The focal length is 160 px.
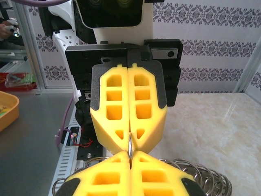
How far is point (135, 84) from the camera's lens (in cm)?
12.1

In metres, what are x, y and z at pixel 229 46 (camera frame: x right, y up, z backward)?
(0.469, 0.251, -0.748)

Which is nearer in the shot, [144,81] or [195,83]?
[144,81]

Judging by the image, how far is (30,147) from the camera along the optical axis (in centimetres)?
46.5

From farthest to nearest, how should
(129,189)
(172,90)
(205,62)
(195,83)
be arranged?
(195,83)
(205,62)
(172,90)
(129,189)

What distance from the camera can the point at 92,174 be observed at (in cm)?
6.7

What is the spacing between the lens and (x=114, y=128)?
0.322ft

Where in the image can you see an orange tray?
(6, 111)

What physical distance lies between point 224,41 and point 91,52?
2.603 feet

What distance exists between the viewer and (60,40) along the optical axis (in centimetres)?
42.0

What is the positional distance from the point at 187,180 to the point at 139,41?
0.400 feet

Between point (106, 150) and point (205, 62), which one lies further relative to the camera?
point (205, 62)

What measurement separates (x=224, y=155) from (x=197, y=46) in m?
0.482

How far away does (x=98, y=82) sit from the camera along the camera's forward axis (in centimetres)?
11.5

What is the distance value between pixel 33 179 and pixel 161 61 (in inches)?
16.74

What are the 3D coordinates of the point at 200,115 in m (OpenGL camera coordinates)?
(0.282, -0.064, -0.642)

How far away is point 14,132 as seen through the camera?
19.85 inches

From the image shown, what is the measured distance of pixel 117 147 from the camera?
0.096 m
